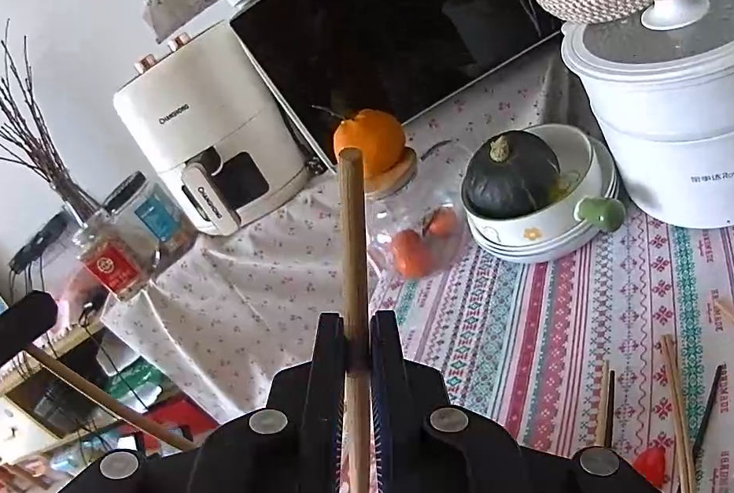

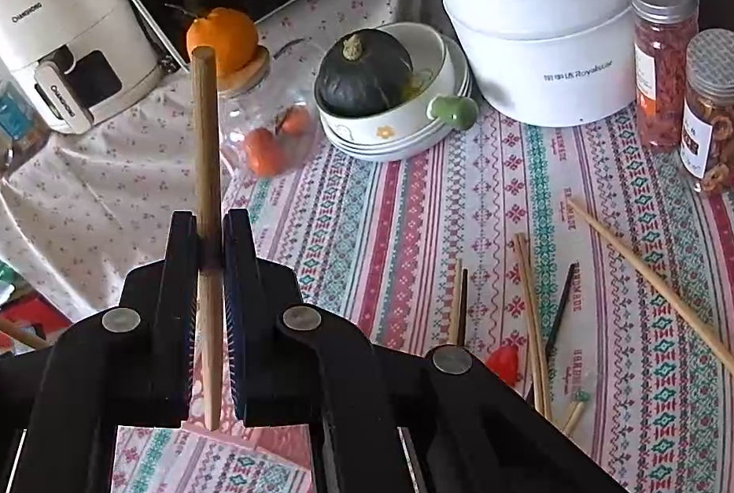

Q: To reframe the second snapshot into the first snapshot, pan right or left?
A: Left.
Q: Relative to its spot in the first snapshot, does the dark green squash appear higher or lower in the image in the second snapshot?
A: Higher.
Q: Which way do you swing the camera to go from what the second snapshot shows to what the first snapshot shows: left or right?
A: Left.
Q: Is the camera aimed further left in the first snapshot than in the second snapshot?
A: Yes.
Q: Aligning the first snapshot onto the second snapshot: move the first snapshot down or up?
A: Up.
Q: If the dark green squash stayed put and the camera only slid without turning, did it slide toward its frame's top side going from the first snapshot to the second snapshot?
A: No.
